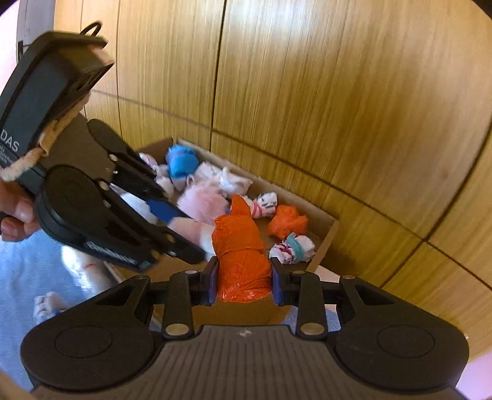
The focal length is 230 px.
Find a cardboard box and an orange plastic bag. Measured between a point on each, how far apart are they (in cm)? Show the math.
Cardboard box: pixel (262, 311), depth ~ 19.9 cm
Orange plastic bag: pixel (245, 272), depth ~ 11.2 cm
Offset in the image plane ~ 6.7 cm
Depth offset = 19.9 - 11.2 = 8.7 cm
Total distance = sqrt(offset in the image plane**2 + depth offset**2) = sqrt(6.7**2 + 8.7**2) = 11.0 cm
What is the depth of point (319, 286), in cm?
8.1
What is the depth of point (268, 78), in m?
0.24
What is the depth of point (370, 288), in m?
0.07
